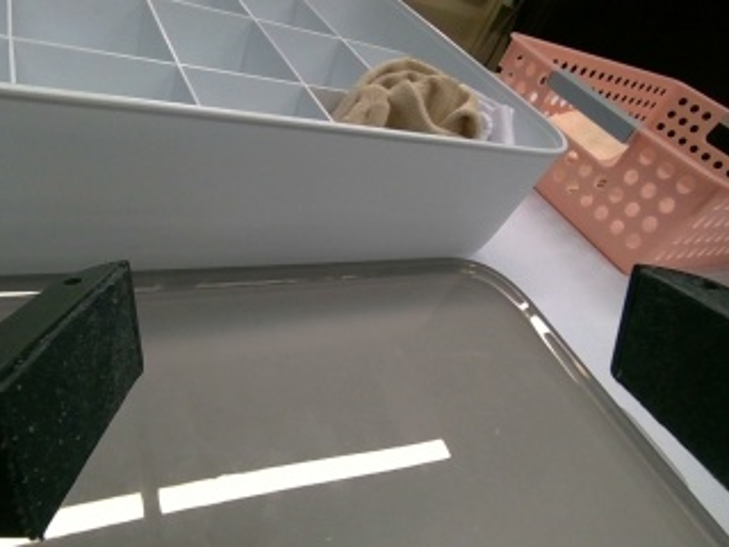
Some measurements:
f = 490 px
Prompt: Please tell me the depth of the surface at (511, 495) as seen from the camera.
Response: Close to 7.0 inches.

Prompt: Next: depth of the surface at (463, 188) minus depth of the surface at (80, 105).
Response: The surface at (463, 188) is farther by 4.1 inches.

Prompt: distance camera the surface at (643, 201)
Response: 13.4 inches from the camera.

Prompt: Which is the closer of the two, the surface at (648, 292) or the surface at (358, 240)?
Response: The surface at (648, 292) is closer to the camera.

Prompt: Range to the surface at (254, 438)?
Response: 6.0 inches.

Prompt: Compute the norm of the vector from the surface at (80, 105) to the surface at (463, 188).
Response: That's roughly 6.3 inches.

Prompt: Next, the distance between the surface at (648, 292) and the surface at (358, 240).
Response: About 5.7 inches, straight-line.

